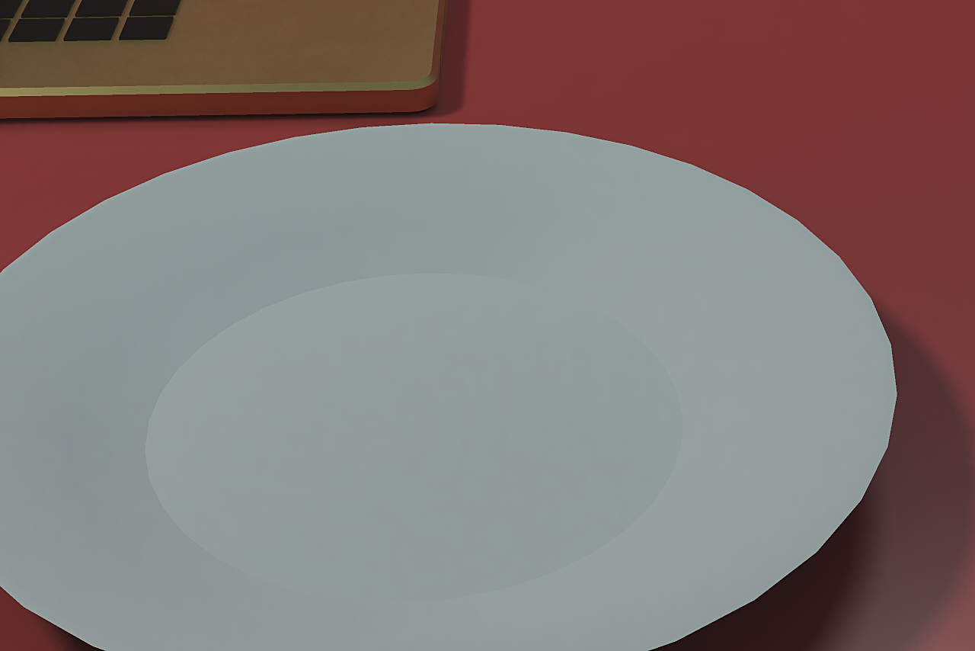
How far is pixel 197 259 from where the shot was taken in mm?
515

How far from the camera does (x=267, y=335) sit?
0.499m

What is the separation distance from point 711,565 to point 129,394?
0.162 metres

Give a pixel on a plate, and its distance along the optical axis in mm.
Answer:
(428, 399), 472 mm

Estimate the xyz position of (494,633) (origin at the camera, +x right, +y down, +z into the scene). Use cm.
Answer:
(0.2, 6.5, 39.1)

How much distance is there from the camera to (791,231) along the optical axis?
1.627ft

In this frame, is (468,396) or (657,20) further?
(657,20)

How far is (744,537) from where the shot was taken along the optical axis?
406 mm

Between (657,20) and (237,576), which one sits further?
(657,20)

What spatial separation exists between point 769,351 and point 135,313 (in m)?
0.168

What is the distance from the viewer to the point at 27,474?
0.435 m

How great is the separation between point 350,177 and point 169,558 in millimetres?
155

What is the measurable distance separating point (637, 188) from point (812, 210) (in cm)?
6.0

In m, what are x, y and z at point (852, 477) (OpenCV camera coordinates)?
(0.080, 0.033, 0.410)

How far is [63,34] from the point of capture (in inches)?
25.12

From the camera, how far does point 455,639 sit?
390mm

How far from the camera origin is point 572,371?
18.92 inches
